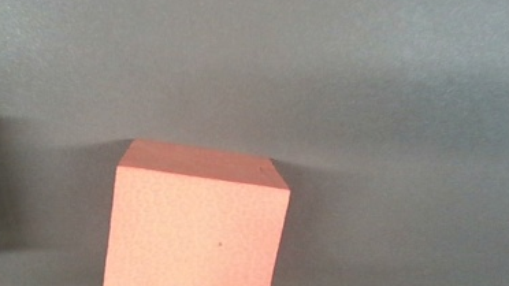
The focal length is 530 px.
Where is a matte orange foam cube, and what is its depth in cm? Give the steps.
Pixel: (196, 223)
Edge pixels: (111, 230), (275, 254)
Span in the image = sqrt((275 - 111)^2 + (254 - 230)^2) = 166 px
Real span: about 5.7 cm
Distance from the camera = focal length * real span / span in the image = 530 * 5.7 / 166 = 18.2 cm
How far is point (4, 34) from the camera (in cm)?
22.5
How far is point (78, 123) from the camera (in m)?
0.234
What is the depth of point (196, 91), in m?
0.229
